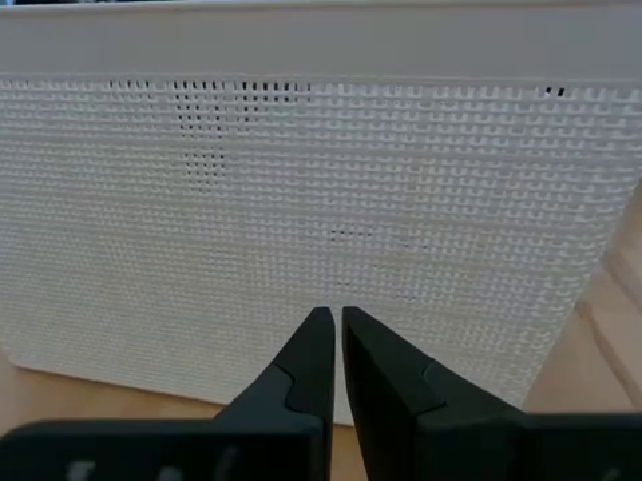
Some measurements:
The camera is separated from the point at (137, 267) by 19.4cm.
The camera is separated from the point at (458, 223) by 15.8cm.
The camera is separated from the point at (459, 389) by 6.6cm.
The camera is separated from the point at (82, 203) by 17.8cm.
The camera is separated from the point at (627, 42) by 12.3cm.
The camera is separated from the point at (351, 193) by 15.7cm.
